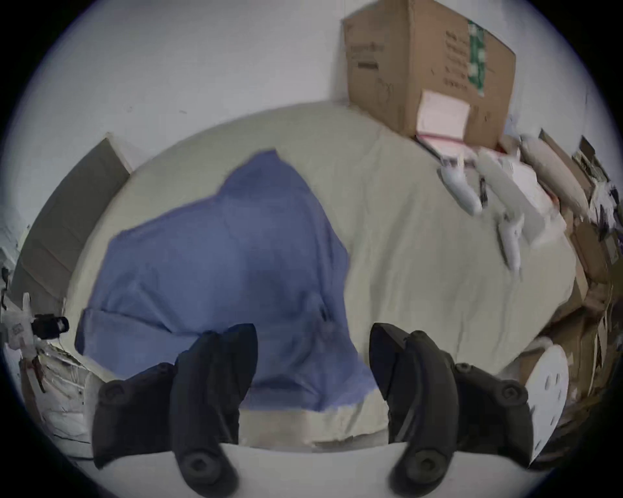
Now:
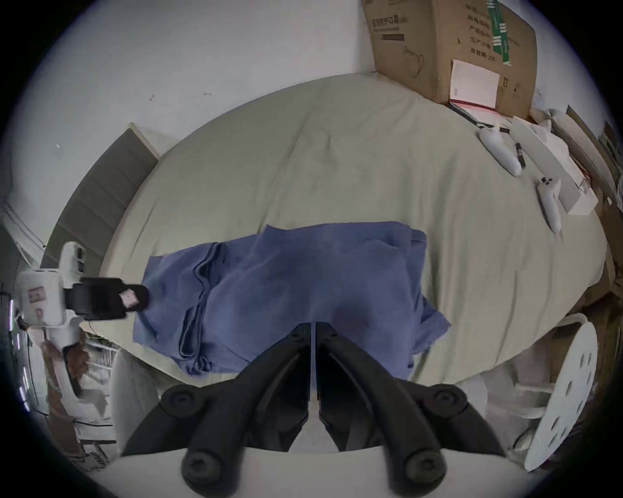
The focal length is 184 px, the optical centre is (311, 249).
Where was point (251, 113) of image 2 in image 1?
[222, 137]
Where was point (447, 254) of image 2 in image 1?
[390, 299]
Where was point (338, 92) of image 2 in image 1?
[307, 122]
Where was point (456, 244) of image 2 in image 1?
[399, 289]
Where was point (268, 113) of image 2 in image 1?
[237, 139]
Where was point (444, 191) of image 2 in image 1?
[393, 235]
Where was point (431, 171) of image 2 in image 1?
[383, 214]
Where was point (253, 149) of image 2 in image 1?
[217, 180]
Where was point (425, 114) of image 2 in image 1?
[388, 149]
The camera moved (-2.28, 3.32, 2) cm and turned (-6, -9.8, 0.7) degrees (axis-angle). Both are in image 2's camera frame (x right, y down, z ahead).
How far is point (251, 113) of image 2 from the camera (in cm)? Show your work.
Same point in image 1: (222, 137)
Lens distortion: too large to triangulate
Depth ≈ 58.6 cm
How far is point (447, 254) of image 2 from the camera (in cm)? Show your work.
Same point in image 1: (390, 299)
Lens distortion: too large to triangulate
Depth ≈ 16.8 cm
